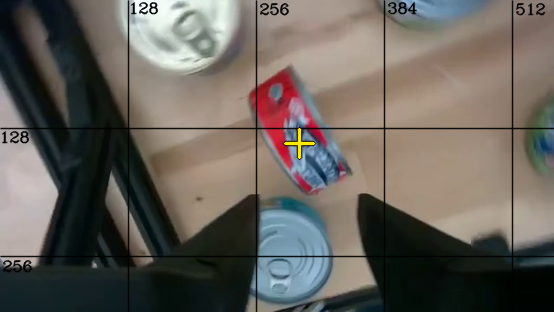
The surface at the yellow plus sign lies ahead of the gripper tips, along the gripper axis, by 6.4 cm.
